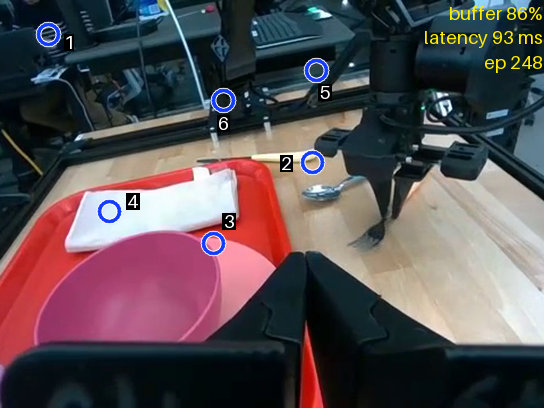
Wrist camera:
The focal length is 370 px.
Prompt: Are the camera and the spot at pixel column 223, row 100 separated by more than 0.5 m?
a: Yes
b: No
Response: a: Yes

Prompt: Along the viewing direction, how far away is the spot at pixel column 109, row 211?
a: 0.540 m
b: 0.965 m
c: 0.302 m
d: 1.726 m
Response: a: 0.540 m

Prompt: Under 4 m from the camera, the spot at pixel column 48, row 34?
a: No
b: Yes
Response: b: Yes

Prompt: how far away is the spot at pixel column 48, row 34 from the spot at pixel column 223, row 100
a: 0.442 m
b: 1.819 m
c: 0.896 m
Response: b: 1.819 m

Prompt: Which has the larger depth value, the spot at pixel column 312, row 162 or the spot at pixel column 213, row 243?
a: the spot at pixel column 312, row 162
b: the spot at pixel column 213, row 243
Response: a: the spot at pixel column 312, row 162

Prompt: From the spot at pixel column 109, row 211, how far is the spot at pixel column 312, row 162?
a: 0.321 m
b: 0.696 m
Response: a: 0.321 m

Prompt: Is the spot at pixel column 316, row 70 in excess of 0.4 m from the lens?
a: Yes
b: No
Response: a: Yes

